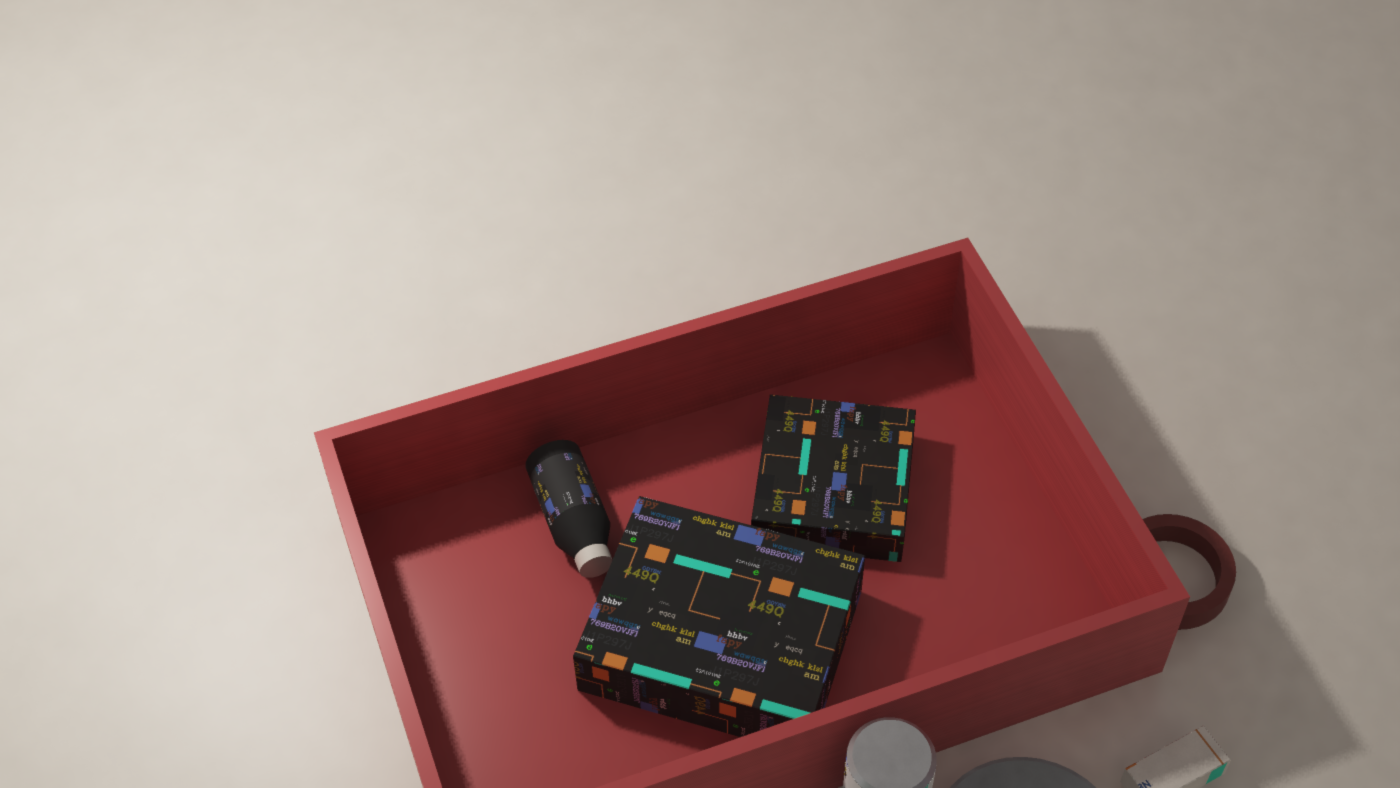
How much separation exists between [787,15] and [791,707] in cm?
87.0

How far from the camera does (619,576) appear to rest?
156.0 cm

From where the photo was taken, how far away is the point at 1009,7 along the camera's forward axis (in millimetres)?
2061

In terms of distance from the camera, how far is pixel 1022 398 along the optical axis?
1.656 m

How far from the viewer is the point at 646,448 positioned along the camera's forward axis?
171.0cm

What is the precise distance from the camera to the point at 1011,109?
6.454 ft

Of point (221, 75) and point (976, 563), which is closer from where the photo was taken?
point (976, 563)

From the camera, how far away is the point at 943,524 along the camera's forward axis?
1.657 m

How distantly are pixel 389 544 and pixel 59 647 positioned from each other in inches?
11.26

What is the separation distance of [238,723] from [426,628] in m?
0.170

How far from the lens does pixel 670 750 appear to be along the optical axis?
1.529m

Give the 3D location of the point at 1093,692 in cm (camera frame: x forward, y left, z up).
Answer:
(155.1, -32.1, -24.4)

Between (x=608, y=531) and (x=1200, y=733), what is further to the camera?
(x=608, y=531)

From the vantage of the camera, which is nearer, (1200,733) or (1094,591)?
(1200,733)

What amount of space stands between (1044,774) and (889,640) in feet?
0.568

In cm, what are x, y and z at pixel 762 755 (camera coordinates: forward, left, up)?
(141.4, -4.7, -26.9)

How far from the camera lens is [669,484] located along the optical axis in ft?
5.530
